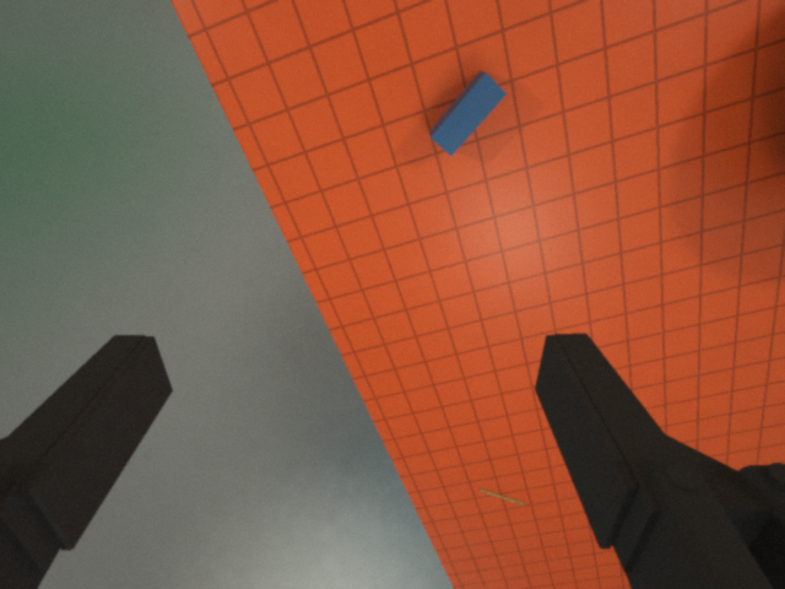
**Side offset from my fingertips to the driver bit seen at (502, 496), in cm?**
Right 12.9 centimetres

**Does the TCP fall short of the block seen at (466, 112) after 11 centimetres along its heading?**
Yes

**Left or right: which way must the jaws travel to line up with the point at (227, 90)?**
Left

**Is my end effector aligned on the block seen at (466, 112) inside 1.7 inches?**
No

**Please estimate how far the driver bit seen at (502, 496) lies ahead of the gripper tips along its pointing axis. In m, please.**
0.216 metres

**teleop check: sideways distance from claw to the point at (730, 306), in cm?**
Right 28.1 centimetres

